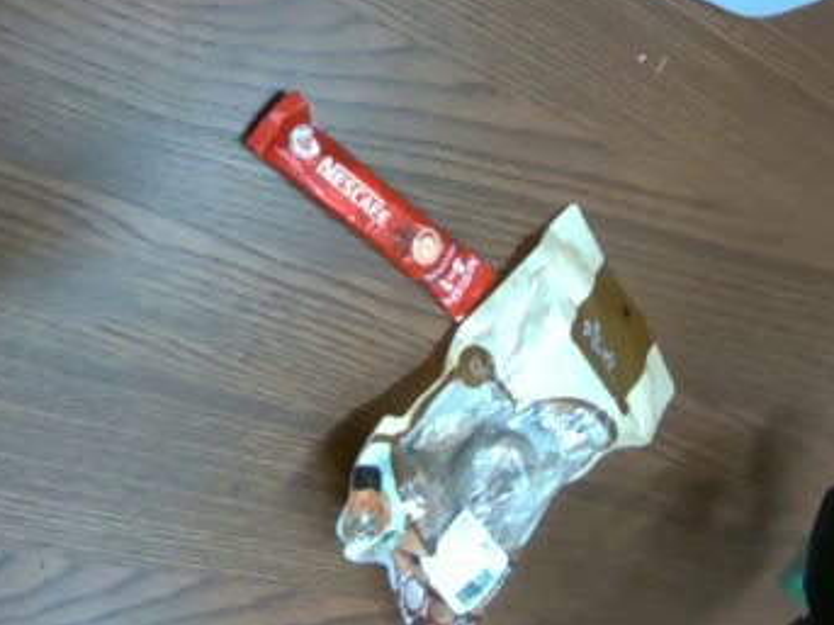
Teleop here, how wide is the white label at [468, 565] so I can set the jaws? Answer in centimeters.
~3.9 cm
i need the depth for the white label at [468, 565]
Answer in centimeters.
~41.7 cm
